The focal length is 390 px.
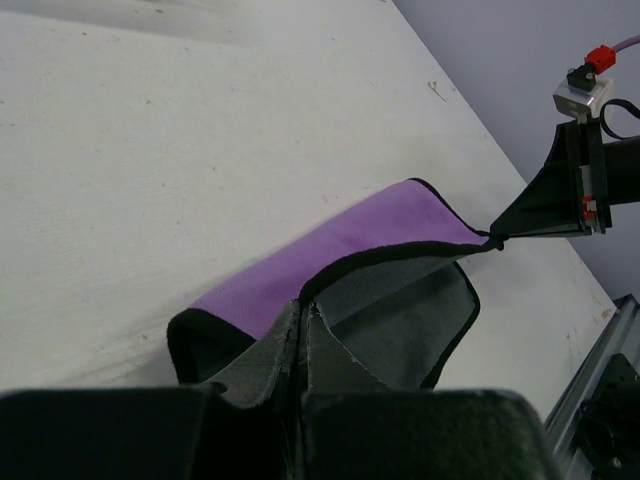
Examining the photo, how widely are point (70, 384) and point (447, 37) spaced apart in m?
0.82

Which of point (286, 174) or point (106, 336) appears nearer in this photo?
point (106, 336)

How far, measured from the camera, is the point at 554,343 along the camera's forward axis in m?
0.44

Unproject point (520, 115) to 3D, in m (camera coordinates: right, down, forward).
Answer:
(0.346, -0.228, 0.690)

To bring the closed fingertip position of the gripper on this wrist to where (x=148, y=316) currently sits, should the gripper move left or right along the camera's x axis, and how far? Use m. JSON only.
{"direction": "left", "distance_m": 0.091}

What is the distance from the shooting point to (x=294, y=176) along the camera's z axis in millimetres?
342

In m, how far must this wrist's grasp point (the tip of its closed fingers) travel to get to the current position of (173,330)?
0.10

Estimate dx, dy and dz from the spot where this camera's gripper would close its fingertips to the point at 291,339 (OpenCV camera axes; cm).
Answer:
(-0.1, 0.2, -4.2)

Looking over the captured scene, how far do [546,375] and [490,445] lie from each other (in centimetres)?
44.1

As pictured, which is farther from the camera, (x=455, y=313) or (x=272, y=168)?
(x=455, y=313)

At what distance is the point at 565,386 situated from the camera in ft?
1.34

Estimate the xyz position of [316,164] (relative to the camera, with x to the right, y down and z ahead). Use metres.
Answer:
(-0.009, -0.074, 0.367)

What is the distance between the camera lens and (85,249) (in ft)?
0.70

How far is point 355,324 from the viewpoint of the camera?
27.9cm

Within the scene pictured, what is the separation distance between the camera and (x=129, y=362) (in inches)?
7.81

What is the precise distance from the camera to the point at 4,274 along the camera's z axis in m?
0.19

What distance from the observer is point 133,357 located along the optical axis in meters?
0.20

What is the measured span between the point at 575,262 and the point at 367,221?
0.44 meters

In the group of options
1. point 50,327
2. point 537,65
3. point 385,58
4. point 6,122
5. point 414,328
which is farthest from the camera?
point 537,65

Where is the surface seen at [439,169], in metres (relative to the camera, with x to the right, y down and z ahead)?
(0.146, -0.095, 0.503)

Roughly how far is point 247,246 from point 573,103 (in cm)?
34.3

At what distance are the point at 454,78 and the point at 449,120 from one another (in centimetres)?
20.5

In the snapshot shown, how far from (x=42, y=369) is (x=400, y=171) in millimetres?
370

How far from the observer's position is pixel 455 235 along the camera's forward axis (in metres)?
0.37

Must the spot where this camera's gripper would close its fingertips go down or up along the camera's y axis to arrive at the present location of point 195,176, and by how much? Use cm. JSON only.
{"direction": "up", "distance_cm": 7.3}

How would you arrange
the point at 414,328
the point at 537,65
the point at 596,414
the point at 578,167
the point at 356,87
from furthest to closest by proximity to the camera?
the point at 537,65, the point at 356,87, the point at 596,414, the point at 578,167, the point at 414,328

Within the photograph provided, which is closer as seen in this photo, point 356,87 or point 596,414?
point 596,414
